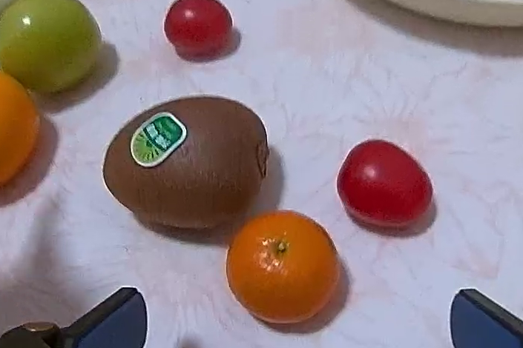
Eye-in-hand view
To widen the gap between the small mandarin at (282,267) and the kiwi by nudging only the kiwi, which side of the kiwi do you touch, right or left, in the camera's view?
(a) right
(b) left
a
If the aim is to nudge the kiwi so it ends up further from the small mandarin at (282,267), should the gripper contact the kiwi on its right or left side from the camera's perspective?
(a) right
(b) left
a
Say someone nudges the tomato at (384,184) straight toward the middle of the picture. Would it slide left or right?
(a) right
(b) left
b
